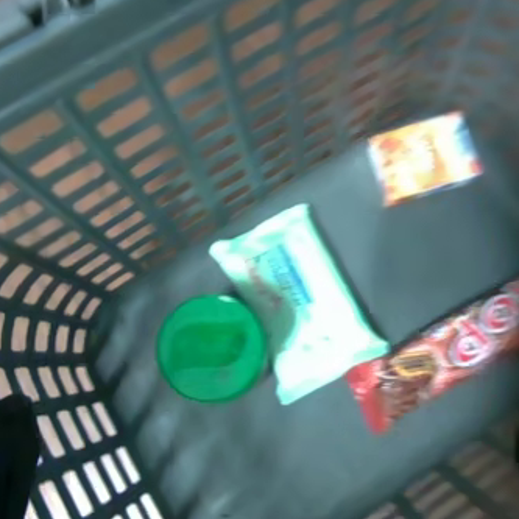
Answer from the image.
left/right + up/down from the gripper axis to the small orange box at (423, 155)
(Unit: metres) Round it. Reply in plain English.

Shift 0.12 meters to the right and 0.04 meters down.

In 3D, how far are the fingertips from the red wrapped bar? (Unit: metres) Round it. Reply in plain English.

Around 0.31 meters to the red wrapped bar.

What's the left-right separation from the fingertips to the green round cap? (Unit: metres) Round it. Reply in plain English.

Estimate: 0.04 meters to the left.

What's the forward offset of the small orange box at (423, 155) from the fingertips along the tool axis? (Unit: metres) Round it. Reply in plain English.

0.32 meters forward.

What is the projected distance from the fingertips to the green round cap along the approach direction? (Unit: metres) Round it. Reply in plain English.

Around 0.18 meters to go.

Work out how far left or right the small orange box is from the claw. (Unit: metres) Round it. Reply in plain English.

Looks like 0.12 meters to the right.

